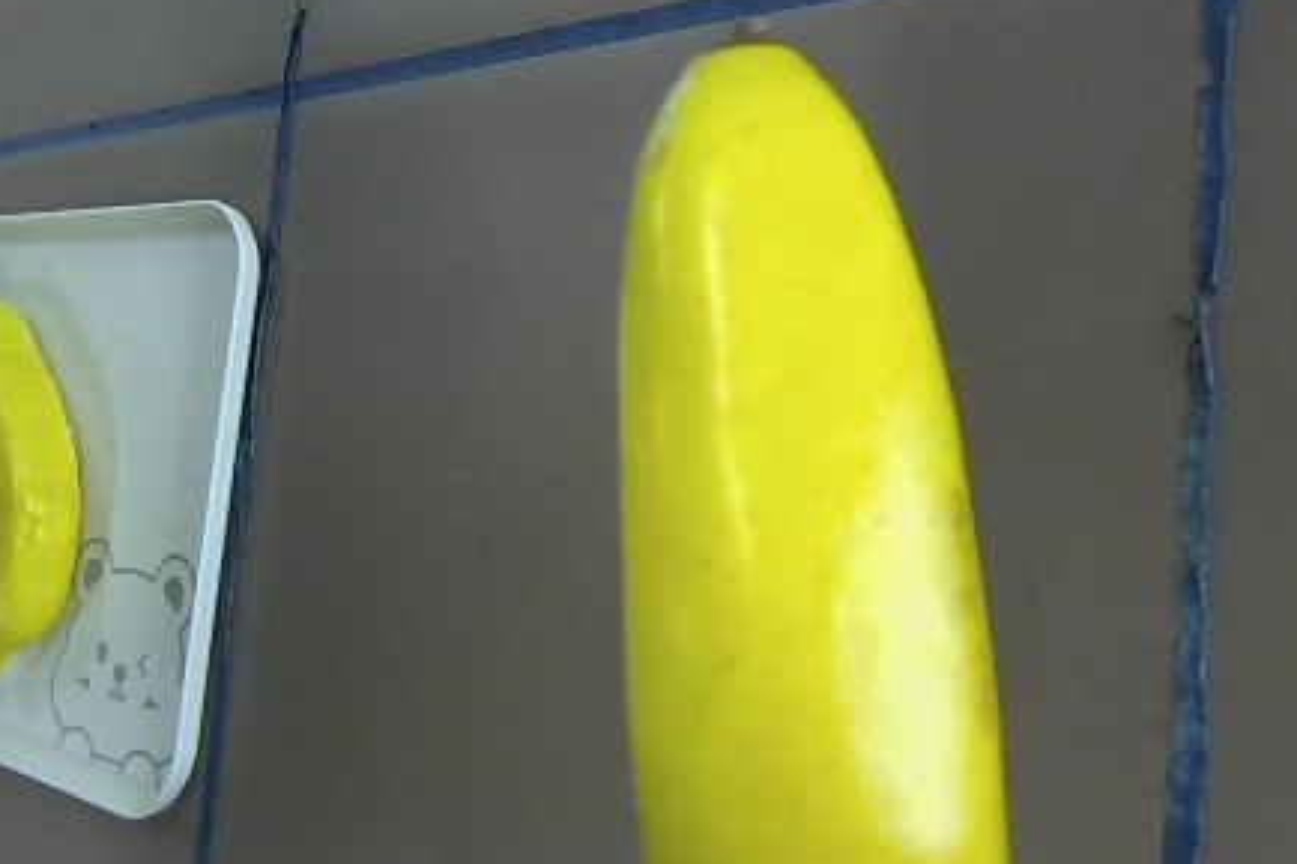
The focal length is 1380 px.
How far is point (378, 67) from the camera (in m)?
0.571
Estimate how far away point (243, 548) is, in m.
0.583
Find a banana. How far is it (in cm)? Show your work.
Location: (808, 635)
Endpoints: (624, 582), (976, 555)
Apparent size = sqrt((976 - 624)^2 + (582 - 555)^2) = 353 px
Actual size: about 3.3 cm
Distance from the camera = focal length * actual size / apparent size = 1380 * 3.3 / 353 = 12.9 cm
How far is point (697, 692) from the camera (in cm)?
12.2
